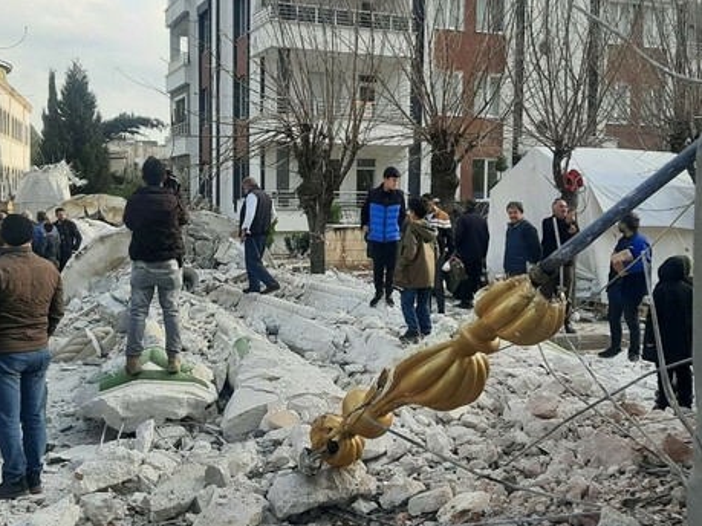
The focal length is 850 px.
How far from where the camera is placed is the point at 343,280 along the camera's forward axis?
14.3m

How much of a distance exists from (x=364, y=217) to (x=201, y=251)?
6.98 metres

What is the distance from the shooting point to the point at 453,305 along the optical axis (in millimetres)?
12837

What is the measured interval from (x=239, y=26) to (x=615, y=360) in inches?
915

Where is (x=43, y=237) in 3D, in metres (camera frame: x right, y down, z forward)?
(-6.00, -0.49, 16.35)

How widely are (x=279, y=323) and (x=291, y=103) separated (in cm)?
589

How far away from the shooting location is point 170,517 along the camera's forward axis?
15.4ft

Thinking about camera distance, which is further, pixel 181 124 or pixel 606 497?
pixel 181 124

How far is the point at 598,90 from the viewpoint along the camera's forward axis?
1635 centimetres

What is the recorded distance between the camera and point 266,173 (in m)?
27.2

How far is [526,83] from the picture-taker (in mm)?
16409

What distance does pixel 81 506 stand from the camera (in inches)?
189

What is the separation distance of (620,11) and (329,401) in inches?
502

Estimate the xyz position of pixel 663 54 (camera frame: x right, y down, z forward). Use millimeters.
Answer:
(5362, -3599, 14990)

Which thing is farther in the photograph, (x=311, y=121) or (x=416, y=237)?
(x=311, y=121)

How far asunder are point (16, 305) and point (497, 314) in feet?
9.88

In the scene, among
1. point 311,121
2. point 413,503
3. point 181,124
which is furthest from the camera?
point 181,124

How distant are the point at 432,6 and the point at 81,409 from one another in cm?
1235

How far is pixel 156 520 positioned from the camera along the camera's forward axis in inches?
185

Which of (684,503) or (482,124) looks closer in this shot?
(684,503)

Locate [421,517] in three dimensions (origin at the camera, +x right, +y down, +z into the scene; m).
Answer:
(0.36, 1.30, 4.42)

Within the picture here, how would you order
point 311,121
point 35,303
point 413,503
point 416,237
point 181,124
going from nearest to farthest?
point 413,503
point 35,303
point 416,237
point 311,121
point 181,124

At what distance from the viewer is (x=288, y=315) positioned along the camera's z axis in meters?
10.8
